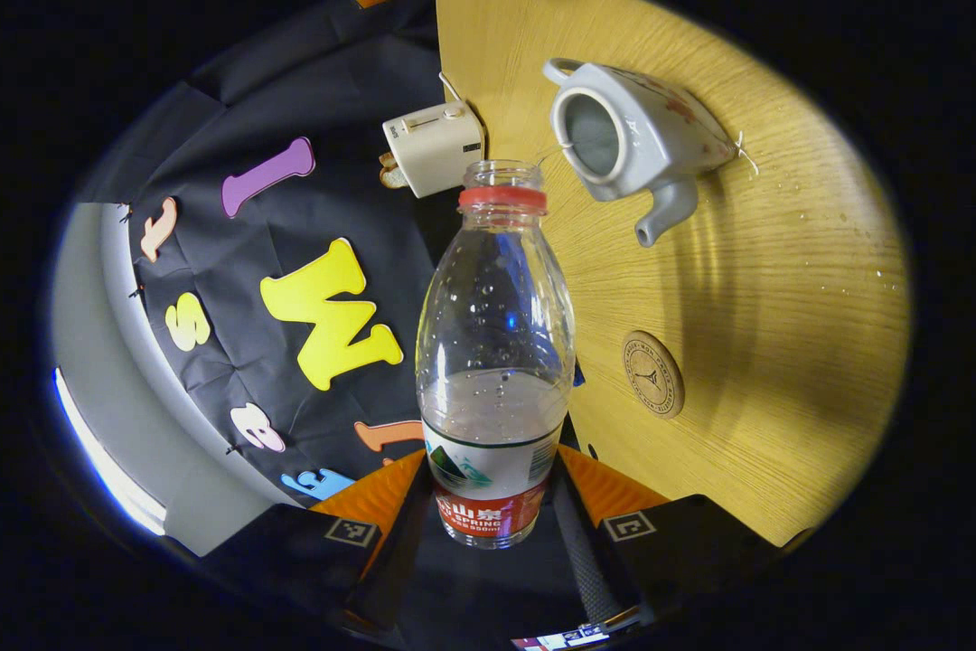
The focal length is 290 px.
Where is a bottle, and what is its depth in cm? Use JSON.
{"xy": [496, 326], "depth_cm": 8.6}
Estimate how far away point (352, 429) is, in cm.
65.7
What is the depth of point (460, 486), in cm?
10.0
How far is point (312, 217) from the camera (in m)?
0.511
